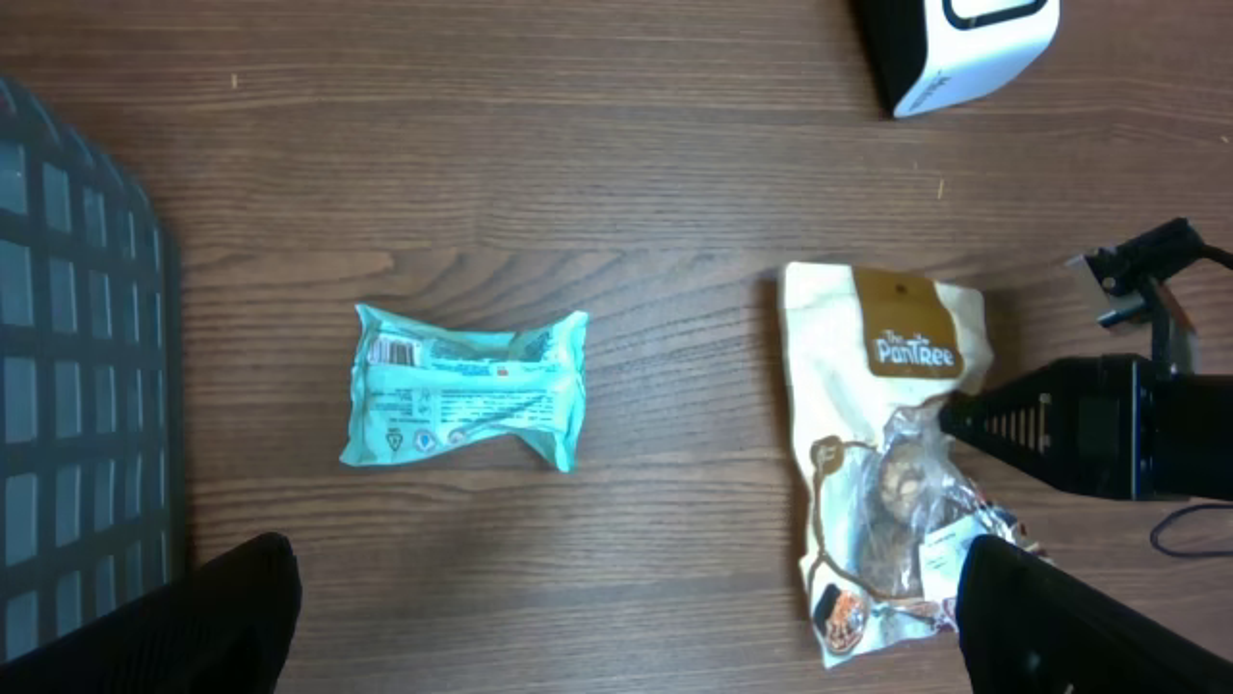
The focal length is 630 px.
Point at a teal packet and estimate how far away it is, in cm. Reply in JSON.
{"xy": [463, 388], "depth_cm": 32.0}
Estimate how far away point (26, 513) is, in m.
0.191
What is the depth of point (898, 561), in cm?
37.5
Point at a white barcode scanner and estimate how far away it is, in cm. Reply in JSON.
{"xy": [958, 45], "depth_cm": 34.7}
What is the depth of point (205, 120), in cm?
34.0
